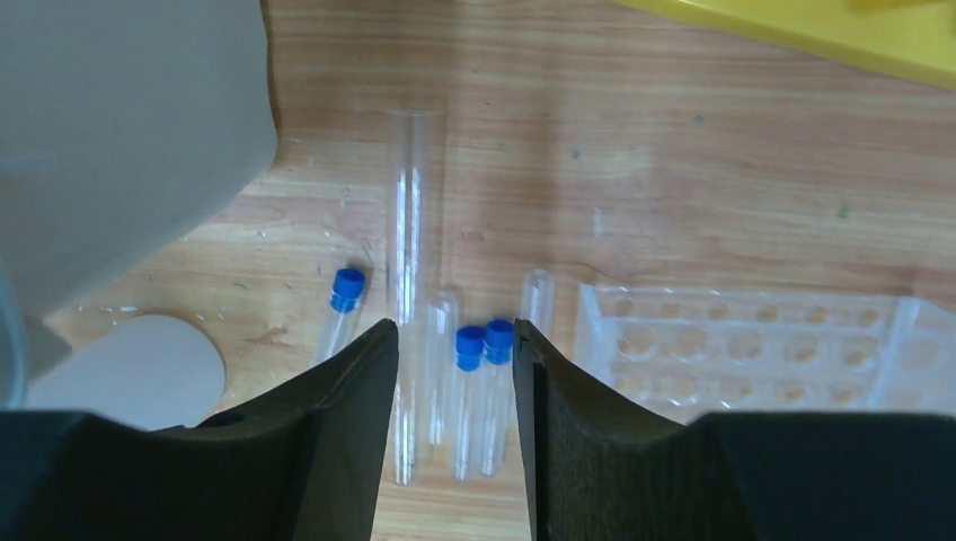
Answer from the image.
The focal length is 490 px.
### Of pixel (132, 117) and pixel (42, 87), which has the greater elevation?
pixel (42, 87)

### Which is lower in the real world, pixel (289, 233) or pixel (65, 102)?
pixel (289, 233)

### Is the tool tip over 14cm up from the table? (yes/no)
No

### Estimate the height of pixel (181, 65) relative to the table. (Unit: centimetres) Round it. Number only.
6

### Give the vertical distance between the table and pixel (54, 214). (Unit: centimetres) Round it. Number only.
11

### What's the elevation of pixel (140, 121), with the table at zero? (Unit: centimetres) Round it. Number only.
8

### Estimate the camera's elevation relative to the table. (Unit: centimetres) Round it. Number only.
19

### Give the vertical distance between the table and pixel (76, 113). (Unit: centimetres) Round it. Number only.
10

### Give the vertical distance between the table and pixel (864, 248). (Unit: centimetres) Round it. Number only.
0

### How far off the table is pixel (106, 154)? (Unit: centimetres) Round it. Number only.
9

